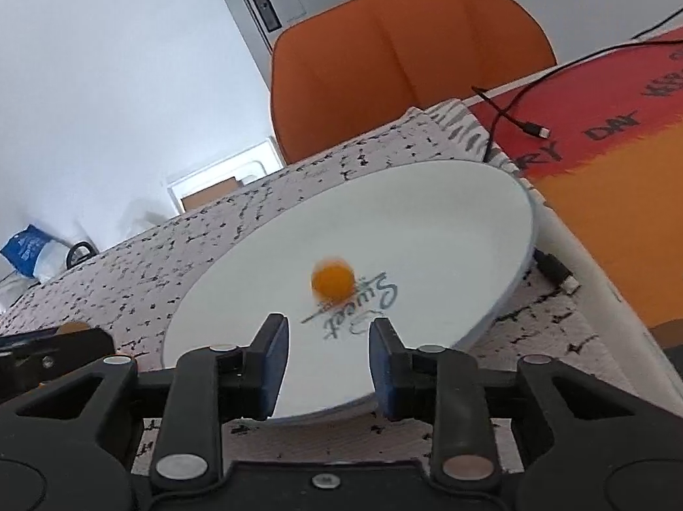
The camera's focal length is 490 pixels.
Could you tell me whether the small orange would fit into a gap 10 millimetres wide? no
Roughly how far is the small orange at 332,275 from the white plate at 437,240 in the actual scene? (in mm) approx. 63 millimetres
